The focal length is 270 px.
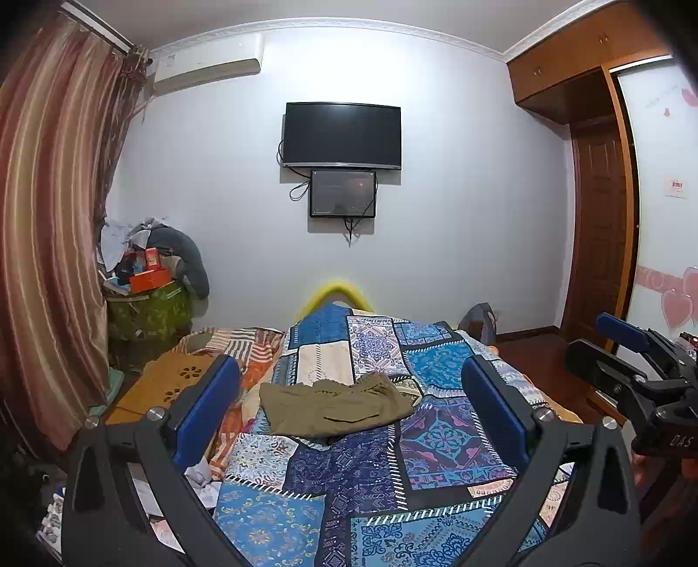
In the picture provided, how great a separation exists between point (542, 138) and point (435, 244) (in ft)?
4.882

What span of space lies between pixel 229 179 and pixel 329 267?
86.7cm

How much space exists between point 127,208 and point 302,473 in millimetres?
2064

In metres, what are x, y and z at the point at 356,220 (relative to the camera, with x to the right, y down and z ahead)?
(0.041, -0.376, 1.641)

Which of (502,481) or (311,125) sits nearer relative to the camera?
(502,481)

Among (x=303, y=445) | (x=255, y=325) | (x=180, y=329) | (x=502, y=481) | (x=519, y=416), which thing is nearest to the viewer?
(x=519, y=416)

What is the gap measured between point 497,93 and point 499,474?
2370mm

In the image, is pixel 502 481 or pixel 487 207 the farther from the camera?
pixel 487 207

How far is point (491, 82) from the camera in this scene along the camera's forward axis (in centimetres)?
147.4

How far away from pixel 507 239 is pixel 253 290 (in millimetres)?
1873

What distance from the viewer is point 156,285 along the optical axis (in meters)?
1.180

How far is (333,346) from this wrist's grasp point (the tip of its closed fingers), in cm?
73.1

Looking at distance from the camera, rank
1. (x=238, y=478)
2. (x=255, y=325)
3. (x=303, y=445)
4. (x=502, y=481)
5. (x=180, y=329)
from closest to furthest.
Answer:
(x=502, y=481) → (x=238, y=478) → (x=303, y=445) → (x=180, y=329) → (x=255, y=325)

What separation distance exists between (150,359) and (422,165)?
209.1 cm

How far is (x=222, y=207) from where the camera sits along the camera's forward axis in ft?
4.996

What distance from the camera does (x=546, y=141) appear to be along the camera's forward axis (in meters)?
1.637

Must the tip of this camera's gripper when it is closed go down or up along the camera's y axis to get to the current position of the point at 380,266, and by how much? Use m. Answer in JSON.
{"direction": "up", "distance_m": 0.132}

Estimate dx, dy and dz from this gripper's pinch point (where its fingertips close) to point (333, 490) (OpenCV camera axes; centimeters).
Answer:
(-2.5, 28.9, 19.2)

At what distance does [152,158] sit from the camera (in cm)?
137.2

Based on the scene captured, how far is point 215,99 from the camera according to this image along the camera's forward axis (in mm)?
1347

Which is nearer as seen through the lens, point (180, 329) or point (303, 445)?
point (303, 445)

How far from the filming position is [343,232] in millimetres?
1649

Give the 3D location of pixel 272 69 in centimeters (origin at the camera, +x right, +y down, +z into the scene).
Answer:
(-52.5, -143.5, 133.4)

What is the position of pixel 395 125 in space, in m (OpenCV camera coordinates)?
(0.287, -0.975, 1.459)

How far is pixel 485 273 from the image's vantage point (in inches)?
72.03

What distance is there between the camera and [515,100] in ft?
4.948

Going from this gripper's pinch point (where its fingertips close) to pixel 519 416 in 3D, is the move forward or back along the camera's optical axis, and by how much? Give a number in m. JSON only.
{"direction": "back", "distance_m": 0.061}
